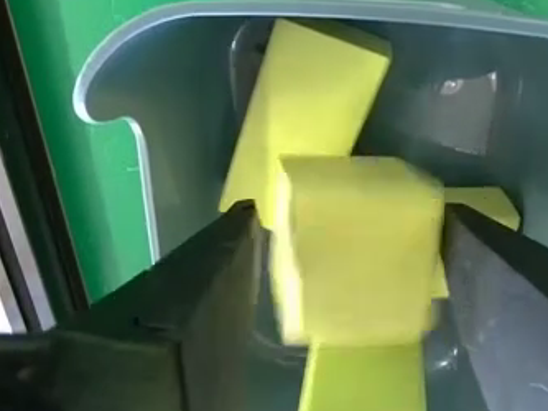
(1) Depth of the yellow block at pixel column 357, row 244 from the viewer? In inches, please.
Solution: 3.9in
